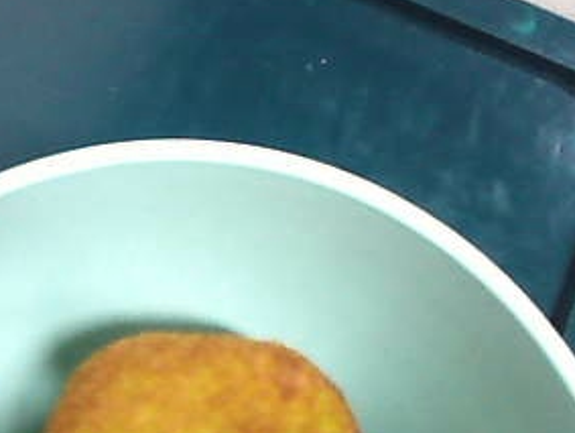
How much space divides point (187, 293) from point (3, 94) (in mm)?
72

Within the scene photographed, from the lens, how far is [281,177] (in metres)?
0.140

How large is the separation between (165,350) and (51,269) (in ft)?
0.077

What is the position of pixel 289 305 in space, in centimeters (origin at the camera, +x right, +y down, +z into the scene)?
(0.0, 1.5, 15.9)

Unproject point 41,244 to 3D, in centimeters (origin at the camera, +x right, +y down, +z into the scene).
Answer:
(-3.8, 0.4, 14.1)

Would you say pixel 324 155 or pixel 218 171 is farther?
pixel 324 155

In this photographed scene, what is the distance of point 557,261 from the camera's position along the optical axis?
0.202 m

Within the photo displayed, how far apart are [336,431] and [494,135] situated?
9.6 cm

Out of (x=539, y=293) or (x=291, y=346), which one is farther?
(x=539, y=293)

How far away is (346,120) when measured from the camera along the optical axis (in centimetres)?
20.8

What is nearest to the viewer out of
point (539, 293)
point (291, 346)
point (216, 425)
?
point (216, 425)

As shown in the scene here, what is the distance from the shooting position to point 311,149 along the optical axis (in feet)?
0.671

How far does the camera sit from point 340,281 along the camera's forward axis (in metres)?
0.152

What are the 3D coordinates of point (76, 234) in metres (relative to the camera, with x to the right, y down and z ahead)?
(-0.033, 0.003, 0.143)

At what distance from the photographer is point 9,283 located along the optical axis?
143 millimetres

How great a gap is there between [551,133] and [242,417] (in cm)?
11.3

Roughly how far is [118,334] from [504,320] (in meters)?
0.067

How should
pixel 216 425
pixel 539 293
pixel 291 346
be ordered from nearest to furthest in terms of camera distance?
pixel 216 425 < pixel 291 346 < pixel 539 293

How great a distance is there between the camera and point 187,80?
207 millimetres

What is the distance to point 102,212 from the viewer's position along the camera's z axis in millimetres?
141

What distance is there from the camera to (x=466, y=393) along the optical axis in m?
0.144

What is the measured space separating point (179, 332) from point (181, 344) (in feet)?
0.066

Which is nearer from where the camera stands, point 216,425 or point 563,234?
point 216,425
